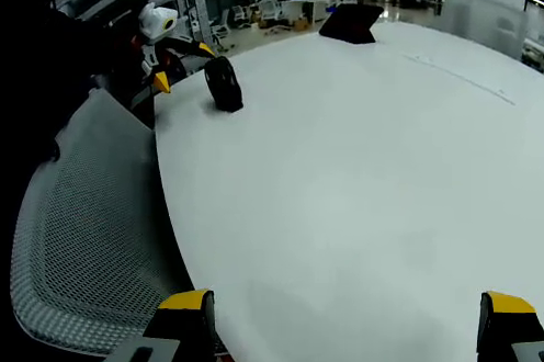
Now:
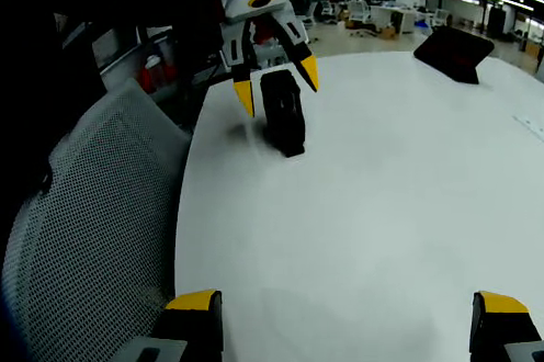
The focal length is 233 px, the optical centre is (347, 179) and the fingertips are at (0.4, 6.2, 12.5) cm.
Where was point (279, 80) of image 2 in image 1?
[217, 63]
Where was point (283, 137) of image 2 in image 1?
[225, 101]
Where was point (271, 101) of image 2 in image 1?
[215, 76]
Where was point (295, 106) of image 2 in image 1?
[232, 78]
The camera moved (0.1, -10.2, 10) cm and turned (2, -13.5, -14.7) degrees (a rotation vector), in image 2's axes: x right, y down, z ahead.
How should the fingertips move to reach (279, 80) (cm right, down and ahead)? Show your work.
Same point in image 1: (217, 63)
Lens distortion: too large to triangulate
Estimated depth ≈ 26.9 cm
Right of the camera ≈ -8.7 cm
Down from the camera ≈ -12.6 cm
Offset = (right, down, depth) − fingertips = (-8.7, -12.6, 26.9) − (0.4, 6.2, 12.5) = (-9.1, -18.8, 14.4) cm
Is that point where the fingertips would close? no
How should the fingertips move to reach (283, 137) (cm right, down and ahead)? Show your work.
Same point in image 1: (225, 101)
Lens distortion: too large to triangulate
Estimated depth ≈ 27.1 cm
Right of the camera ≈ -7.7 cm
Down from the camera ≈ -5.1 cm
Offset = (right, down, depth) − fingertips = (-7.7, -5.1, 27.1) − (0.4, 6.2, 12.5) = (-8.1, -11.3, 14.6) cm
Is that point where the fingertips would close? no
